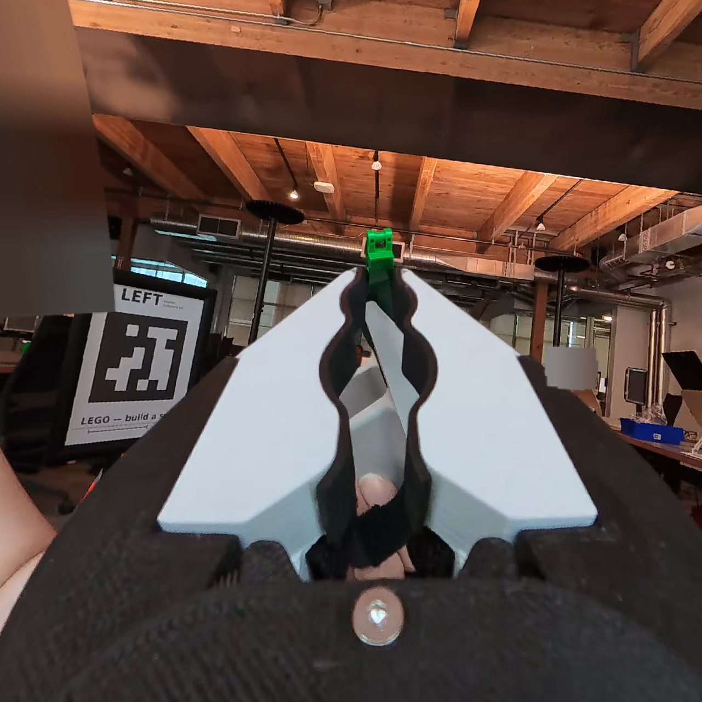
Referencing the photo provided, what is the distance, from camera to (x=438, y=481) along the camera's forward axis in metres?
0.071

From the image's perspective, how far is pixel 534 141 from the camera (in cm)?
278.2

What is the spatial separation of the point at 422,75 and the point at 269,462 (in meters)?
3.407

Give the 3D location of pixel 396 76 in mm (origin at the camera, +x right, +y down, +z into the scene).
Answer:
(327, -1903, 2854)

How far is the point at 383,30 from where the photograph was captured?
2856mm

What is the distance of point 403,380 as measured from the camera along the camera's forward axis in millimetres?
161

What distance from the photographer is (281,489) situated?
0.072 metres

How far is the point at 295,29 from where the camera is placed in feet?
9.480

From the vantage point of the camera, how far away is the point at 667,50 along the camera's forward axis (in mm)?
2705

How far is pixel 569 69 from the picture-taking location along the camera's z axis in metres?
2.767

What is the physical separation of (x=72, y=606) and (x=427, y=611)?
0.044 meters

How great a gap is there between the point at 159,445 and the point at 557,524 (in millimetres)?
65

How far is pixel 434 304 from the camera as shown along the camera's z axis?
11.0 centimetres

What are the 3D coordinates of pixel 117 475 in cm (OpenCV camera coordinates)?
(-3.6, 1.9, 7.6)

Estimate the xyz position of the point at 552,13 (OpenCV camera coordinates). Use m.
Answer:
(1.384, -2.307, 2.695)

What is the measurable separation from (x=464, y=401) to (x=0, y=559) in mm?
406
